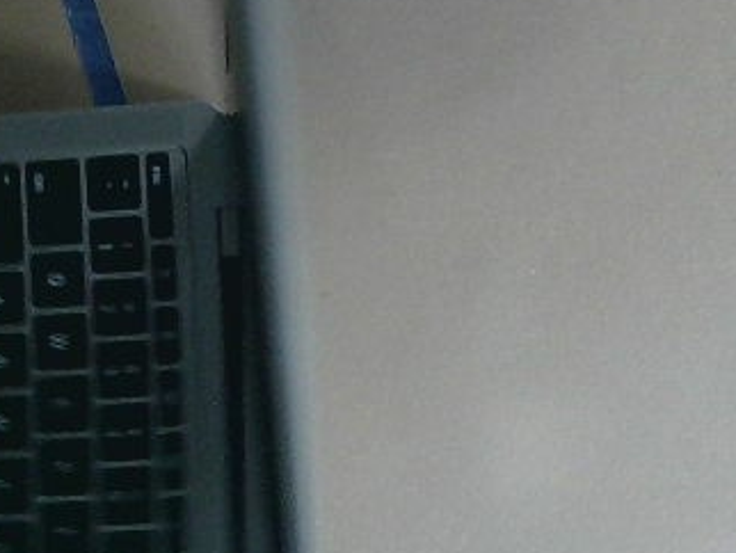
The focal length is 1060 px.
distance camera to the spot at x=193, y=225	0.299 metres.
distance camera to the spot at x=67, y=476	0.284 metres.
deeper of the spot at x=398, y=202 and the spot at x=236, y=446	The spot at x=398, y=202.
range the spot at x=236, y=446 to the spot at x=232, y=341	0.029 metres.
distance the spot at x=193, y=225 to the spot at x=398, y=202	0.070 metres.
